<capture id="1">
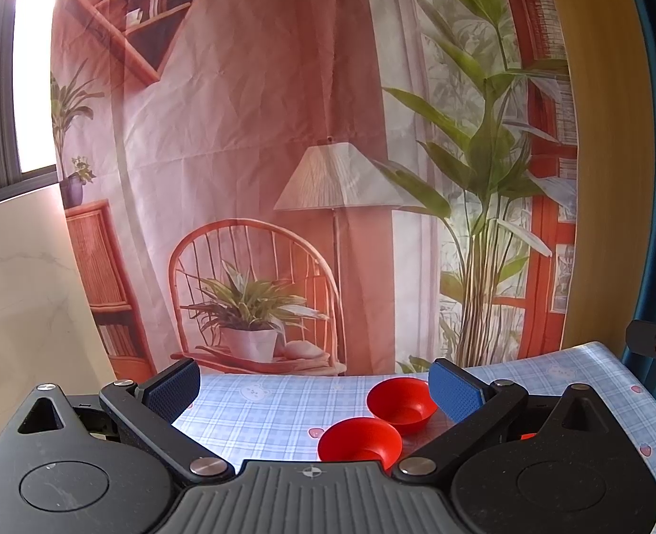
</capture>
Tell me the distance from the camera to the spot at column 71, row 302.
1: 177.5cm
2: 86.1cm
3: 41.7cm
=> 2
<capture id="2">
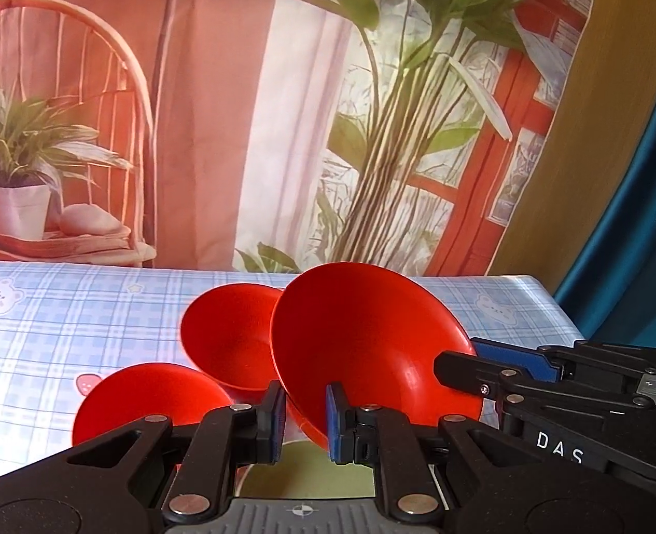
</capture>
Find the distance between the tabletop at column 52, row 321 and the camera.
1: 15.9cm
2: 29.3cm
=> 2
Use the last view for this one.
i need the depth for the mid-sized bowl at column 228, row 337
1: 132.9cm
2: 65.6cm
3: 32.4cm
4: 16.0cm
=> 3
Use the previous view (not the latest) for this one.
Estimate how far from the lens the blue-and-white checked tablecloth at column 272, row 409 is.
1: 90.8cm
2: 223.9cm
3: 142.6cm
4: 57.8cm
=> 4
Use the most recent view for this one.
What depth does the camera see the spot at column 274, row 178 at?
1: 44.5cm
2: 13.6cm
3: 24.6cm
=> 1
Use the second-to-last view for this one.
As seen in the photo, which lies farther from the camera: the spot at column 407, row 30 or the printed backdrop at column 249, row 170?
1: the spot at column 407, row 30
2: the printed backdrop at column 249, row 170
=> 2
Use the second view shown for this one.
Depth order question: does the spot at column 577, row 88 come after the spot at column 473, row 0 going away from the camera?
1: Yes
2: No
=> 1
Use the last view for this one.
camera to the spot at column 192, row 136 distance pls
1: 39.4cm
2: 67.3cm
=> 1
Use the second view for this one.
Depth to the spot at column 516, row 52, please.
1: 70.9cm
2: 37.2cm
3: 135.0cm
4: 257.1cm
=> 2
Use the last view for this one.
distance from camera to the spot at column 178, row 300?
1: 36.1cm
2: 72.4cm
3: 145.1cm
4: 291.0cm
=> 1
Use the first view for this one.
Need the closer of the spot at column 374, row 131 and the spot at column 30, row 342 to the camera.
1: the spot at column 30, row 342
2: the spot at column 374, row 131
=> 2
